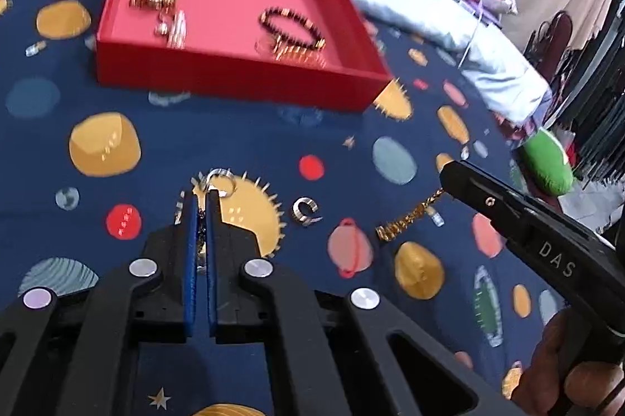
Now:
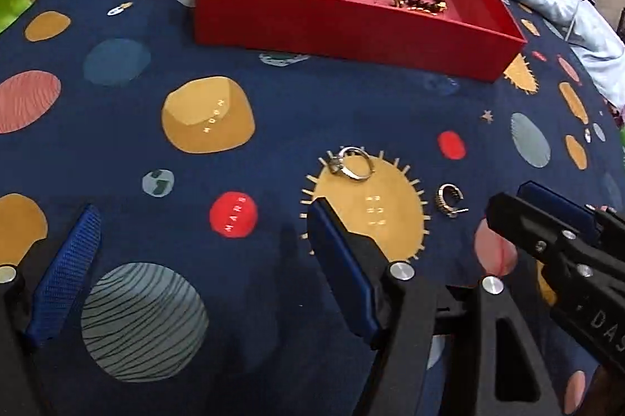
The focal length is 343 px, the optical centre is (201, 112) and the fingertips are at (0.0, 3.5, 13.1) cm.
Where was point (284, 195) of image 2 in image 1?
[161, 207]
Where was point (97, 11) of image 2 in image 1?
[17, 50]
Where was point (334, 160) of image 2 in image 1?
[203, 180]
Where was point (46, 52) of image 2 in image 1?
out of view
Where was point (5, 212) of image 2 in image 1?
out of view
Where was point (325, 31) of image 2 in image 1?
[205, 75]
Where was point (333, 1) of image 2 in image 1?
[208, 54]
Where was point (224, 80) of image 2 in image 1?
[118, 116]
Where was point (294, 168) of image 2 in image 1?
[170, 187]
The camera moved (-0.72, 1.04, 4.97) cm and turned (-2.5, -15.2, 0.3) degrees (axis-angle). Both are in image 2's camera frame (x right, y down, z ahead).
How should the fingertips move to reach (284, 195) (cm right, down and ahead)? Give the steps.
Match in image 1: (161, 207)
Lens distortion: too large to triangulate
Estimated depth ≈ 14.5 cm
Right of the camera ≈ 3.7 cm
Down from the camera ≈ 3.7 cm
Offset = (right, down, depth) - fingertips = (3.7, 3.7, 14.5) - (0.0, 3.5, 13.1) = (3.7, 0.2, 1.4) cm
Between the fingers? maybe
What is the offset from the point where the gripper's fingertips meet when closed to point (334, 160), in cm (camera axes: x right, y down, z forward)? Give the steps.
Match in image 1: (203, 180)
Lens distortion: too large to triangulate
Estimated depth ≈ 15.7 cm
Right of the camera ≈ 6.5 cm
Down from the camera ≈ 2.4 cm
Offset = (right, down, depth) - fingertips = (6.5, 2.4, 15.7) - (0.0, 3.5, 13.1) = (6.5, -1.1, 2.6) cm
Between the fingers? no
